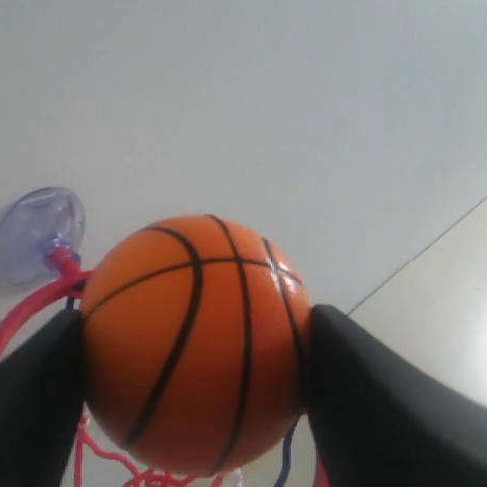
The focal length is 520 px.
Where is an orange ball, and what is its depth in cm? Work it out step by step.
Pixel: (195, 308)
Edges: (195, 216), (195, 472)
Span in pixels = 472 − 216 = 256 px
Real span ≈ 5.5 cm
Depth = focal length × real span / span in pixels = 520 × 5.5 / 256 = 11.2 cm
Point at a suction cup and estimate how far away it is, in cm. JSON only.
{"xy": [43, 221], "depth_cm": 18.1}
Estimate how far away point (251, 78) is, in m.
0.239
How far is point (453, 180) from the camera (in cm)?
67.5
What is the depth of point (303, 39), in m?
0.257
